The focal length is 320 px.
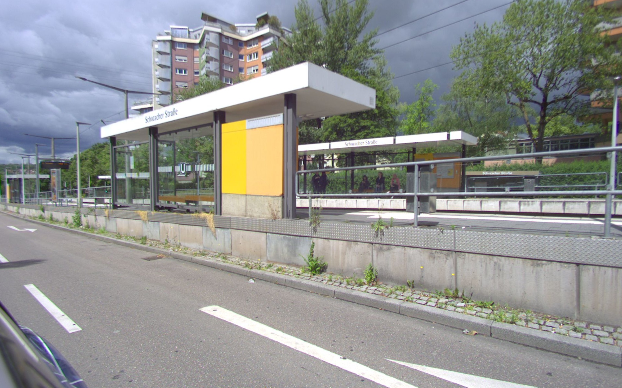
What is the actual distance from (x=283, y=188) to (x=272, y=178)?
0.32 meters

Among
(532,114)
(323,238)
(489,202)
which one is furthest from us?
(532,114)

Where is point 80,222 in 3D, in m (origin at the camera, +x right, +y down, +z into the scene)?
(-10.46, 1.33, 15.01)

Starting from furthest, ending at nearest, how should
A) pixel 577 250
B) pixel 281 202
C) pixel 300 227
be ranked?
pixel 281 202, pixel 300 227, pixel 577 250

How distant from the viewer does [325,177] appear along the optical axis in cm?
1902

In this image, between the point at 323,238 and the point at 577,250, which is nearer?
the point at 577,250

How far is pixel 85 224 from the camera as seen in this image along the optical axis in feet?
47.9

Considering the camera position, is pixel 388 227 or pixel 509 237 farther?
pixel 388 227

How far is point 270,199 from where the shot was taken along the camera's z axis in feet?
20.9

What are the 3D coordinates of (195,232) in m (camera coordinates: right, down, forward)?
(-2.81, 0.99, 8.24)

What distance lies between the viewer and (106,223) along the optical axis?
12.7 metres

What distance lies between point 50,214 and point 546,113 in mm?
34824

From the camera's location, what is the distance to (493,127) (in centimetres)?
3054

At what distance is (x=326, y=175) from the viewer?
62.6 ft

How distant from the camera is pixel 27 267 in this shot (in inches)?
276

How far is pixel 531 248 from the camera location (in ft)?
11.5

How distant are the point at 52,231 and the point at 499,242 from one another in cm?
1798

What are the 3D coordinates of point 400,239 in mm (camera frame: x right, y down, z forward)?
(1326, 629, 4533)

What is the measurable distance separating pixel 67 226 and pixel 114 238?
7409 mm

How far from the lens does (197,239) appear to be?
26.8ft

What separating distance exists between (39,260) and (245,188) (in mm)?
5496

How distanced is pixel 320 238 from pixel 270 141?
2141 millimetres

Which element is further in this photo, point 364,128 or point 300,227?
point 364,128
